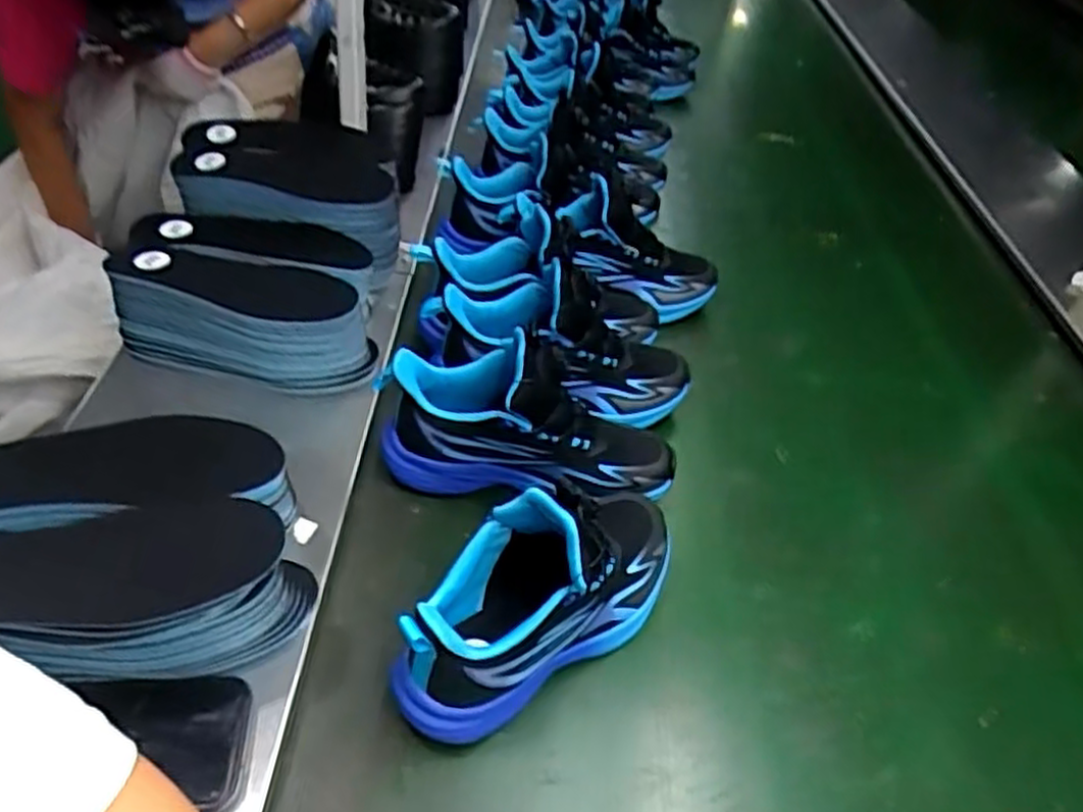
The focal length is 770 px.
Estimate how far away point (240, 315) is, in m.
0.68
